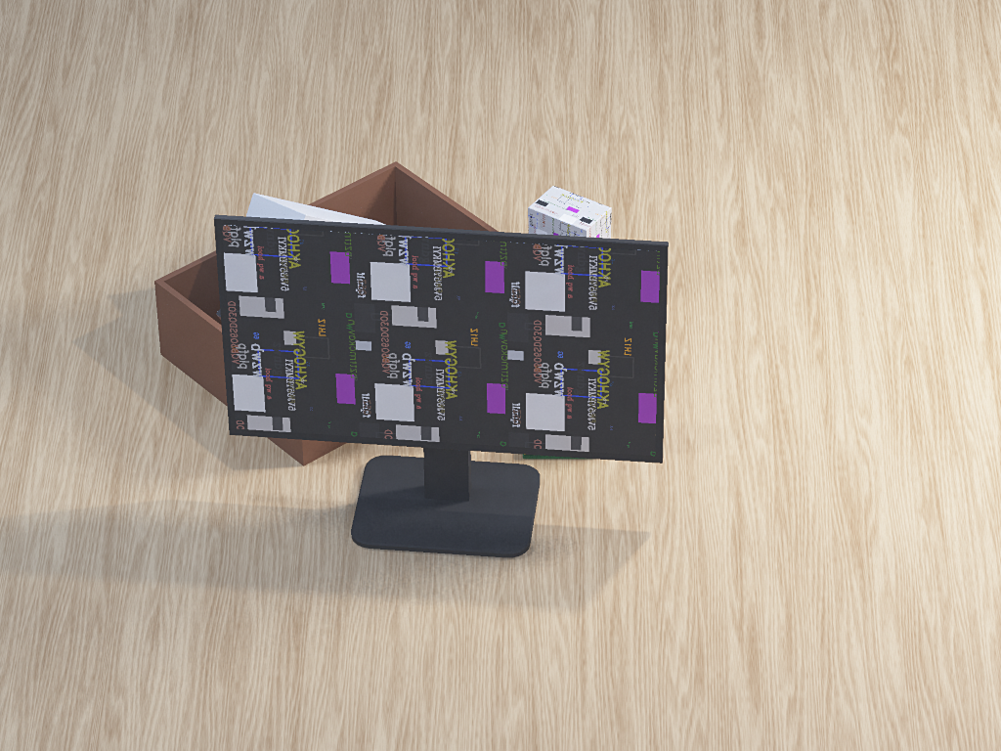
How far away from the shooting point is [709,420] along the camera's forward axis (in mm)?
4585

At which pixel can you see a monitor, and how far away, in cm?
[444,362], 430.7 cm

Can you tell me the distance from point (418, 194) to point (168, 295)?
393 mm

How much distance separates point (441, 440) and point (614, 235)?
2.039 ft

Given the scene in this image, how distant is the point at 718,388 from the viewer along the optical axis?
4636 millimetres

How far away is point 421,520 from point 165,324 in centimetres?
47.3

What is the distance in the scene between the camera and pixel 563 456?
4378 millimetres

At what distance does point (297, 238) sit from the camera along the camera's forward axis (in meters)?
4.215

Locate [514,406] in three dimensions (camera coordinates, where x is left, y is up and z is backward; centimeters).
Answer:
(-1.7, -3.7, -433.7)

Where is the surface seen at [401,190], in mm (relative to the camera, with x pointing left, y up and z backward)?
(133, 248, -4832)

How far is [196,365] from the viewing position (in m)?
4.633

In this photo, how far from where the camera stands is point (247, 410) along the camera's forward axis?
4388 mm

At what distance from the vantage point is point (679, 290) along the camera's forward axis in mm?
4798

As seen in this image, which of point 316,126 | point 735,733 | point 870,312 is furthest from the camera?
point 316,126

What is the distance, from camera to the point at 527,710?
13.706 feet

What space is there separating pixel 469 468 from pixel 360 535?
0.519 ft

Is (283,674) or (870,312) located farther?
(870,312)

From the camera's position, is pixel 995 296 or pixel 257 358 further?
pixel 995 296
